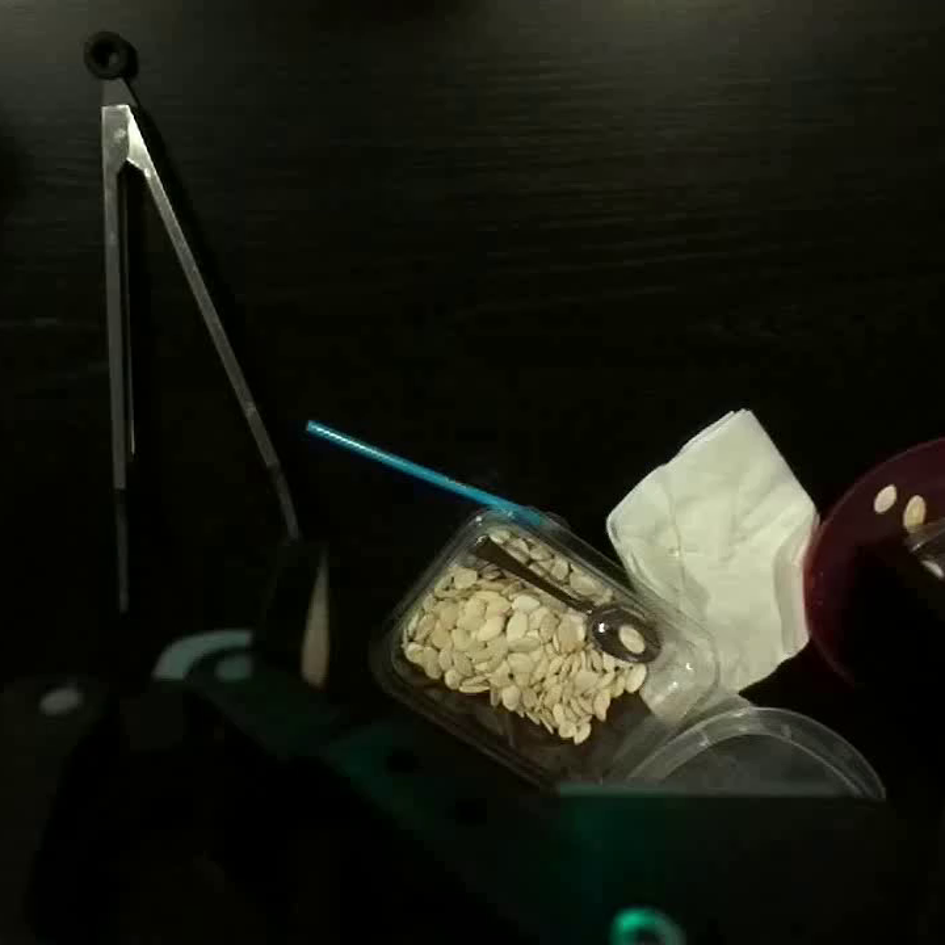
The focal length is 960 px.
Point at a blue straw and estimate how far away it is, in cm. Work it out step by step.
Pixel: (319, 431)
Edge pixels: (306, 426), (542, 521)
Size in the image = √((542 − 306)² + (521 − 426)²) = 254 px
Actual size ≈ 15.7 cm
Depth = focal length × actual size ÷ size in the image = 960 × 15.7 ÷ 254 = 59.3 cm
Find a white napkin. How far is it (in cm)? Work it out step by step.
Pixel: (710, 523)
Edge pixels: (666, 465), (805, 642)
Size in the image = √((805 − 666)² + (642 − 465)²) = 225 px
Actual size ≈ 14.9 cm
Depth = focal length × actual size ÷ size in the image = 960 × 14.9 ÷ 225 = 63.6 cm
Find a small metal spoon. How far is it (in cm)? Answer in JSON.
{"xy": [610, 618], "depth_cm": 60.4}
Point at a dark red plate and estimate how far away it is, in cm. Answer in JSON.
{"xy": [932, 470], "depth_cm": 58.6}
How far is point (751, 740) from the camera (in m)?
0.569
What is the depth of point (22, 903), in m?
0.080
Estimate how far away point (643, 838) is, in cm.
9.0
